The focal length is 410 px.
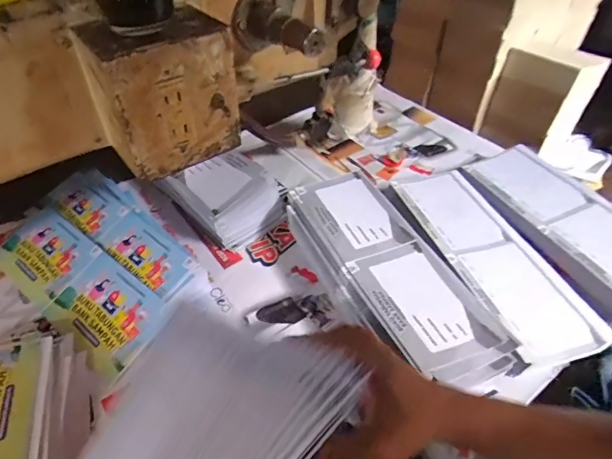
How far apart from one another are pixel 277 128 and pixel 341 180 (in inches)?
10.15

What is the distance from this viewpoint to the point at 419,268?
1.663ft

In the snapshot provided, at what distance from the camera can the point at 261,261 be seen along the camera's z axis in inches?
22.59

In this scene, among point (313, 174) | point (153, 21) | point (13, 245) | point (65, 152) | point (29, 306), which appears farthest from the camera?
point (313, 174)

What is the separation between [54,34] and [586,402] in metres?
0.818

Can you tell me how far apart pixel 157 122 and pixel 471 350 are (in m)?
0.385

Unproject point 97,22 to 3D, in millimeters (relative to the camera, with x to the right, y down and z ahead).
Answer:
(-176, -175, 327)

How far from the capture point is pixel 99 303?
48.8 cm

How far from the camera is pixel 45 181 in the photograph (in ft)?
1.995

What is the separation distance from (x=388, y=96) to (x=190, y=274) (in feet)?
2.096

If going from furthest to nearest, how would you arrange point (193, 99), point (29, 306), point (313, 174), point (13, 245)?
point (313, 174) > point (13, 245) > point (29, 306) > point (193, 99)

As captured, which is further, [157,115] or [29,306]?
[29,306]

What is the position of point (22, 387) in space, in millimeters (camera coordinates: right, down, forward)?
(-290, 162, 391)

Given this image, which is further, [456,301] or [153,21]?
[456,301]

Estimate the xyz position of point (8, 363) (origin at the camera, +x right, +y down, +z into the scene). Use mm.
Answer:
(-317, 143, 405)

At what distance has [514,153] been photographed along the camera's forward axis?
27.98 inches

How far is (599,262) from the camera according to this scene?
55.4 centimetres

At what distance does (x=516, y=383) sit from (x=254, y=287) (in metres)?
0.323

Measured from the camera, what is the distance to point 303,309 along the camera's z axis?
517mm

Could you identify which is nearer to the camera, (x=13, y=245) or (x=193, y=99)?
(x=193, y=99)

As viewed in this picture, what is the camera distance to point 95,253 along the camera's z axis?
0.533 m

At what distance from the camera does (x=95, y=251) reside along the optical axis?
0.534 meters

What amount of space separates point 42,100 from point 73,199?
0.809ft
